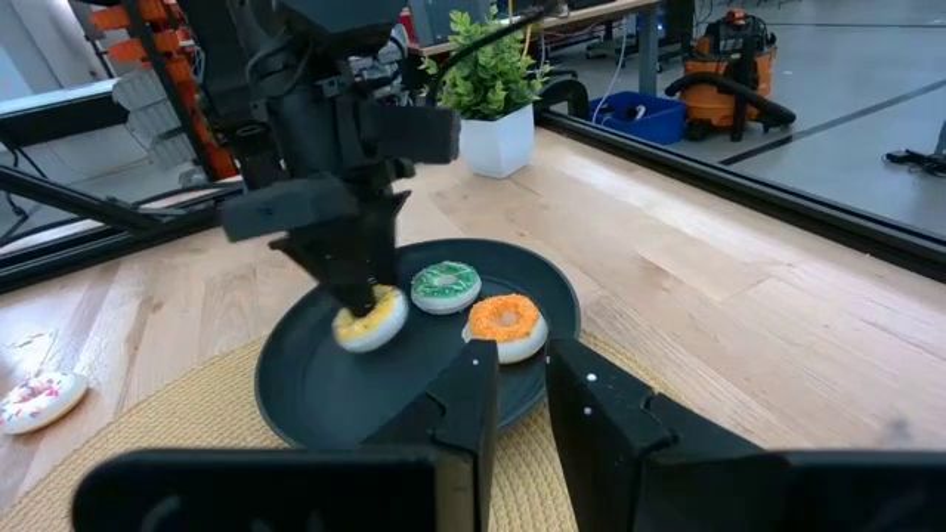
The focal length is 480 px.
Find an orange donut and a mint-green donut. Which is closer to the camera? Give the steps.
Orange donut: pixel (504, 315), depth ≈ 28.4 cm
Mint-green donut: pixel (448, 278), depth ≈ 33.2 cm
Comparison: 28.4 < 33.2
Closer to the camera: orange donut
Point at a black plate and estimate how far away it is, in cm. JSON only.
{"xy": [330, 390], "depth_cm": 28.0}
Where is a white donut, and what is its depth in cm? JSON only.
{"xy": [45, 398], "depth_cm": 31.0}
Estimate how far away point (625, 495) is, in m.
0.06
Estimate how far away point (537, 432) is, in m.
0.24
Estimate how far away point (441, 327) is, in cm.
31.3
